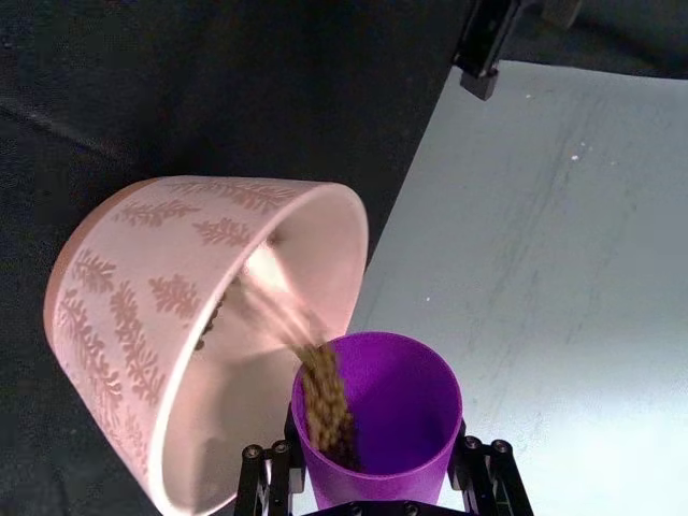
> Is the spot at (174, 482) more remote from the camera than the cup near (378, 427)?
no
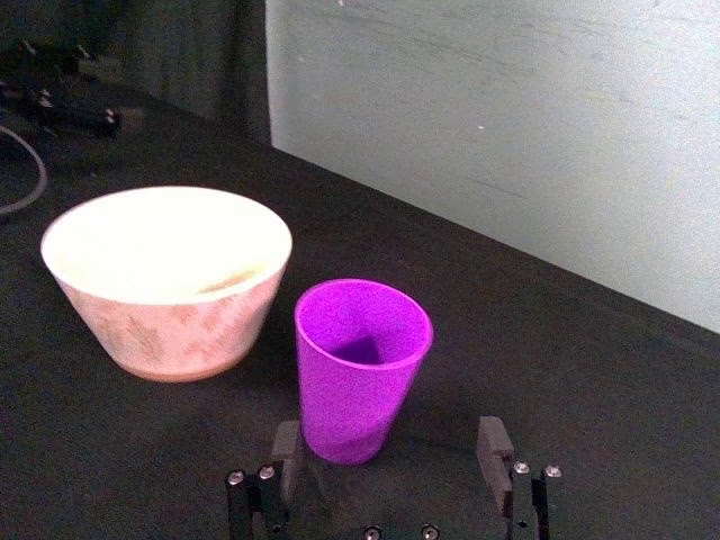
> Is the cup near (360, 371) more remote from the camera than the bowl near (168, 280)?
no
